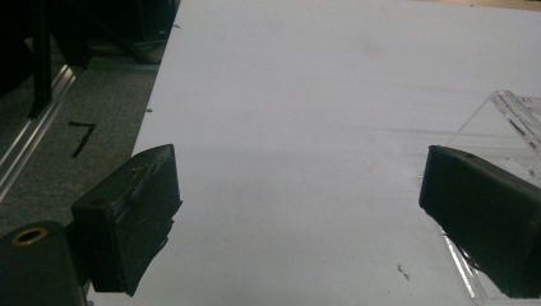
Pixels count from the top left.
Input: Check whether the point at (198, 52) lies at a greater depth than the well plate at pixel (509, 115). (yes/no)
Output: yes
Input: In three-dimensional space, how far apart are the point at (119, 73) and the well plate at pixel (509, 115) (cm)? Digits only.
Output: 143.7
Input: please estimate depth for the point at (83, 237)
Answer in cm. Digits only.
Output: 6.1
